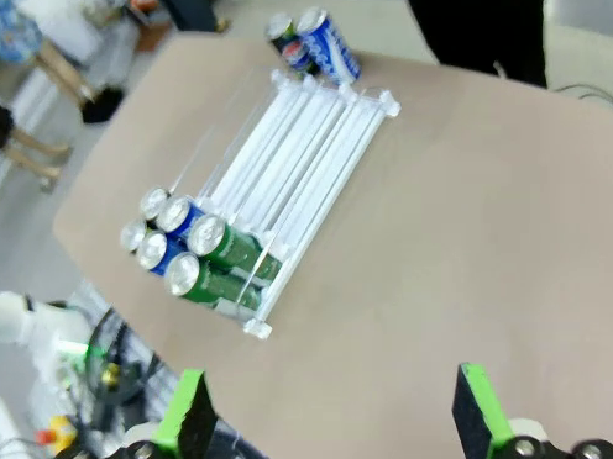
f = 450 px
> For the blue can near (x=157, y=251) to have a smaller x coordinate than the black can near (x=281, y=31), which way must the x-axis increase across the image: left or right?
Right.
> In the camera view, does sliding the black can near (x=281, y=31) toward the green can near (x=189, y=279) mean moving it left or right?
Left.
